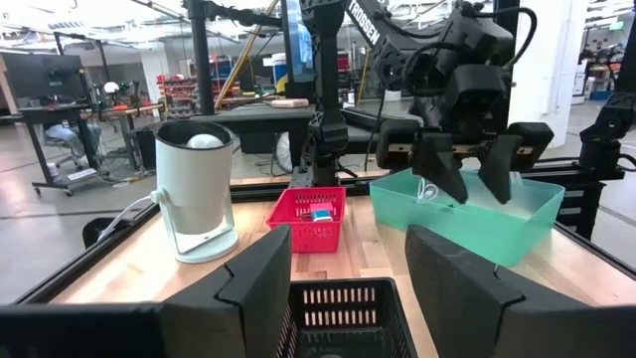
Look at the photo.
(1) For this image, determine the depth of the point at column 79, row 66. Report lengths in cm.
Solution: 348.5
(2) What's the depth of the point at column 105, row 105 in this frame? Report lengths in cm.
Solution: 400.6
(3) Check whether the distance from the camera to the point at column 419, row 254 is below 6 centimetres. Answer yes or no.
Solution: No.
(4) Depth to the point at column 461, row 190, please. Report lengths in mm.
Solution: 311
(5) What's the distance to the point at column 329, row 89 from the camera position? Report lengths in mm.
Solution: 631
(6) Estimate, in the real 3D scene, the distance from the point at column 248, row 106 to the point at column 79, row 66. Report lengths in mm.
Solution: 3410
